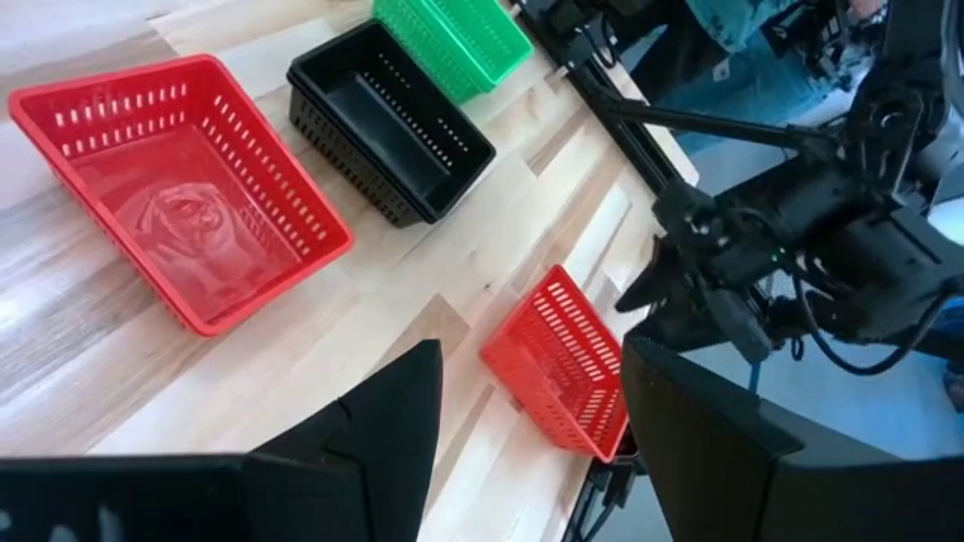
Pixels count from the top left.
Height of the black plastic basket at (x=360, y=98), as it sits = 0.064 meters.
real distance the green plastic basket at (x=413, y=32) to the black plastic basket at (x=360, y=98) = 0.091 meters.
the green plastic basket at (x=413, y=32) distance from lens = 0.478 meters.
